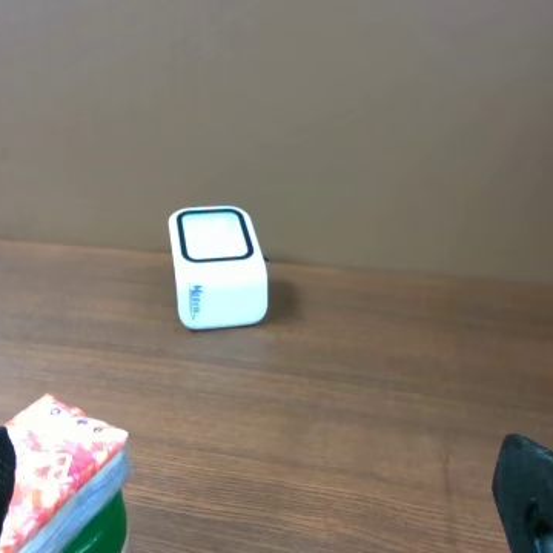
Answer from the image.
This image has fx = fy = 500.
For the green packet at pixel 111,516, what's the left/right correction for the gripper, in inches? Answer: 2.2 in left
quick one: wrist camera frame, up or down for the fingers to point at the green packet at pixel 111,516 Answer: down
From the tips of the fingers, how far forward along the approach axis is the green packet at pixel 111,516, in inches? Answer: 2.6 in
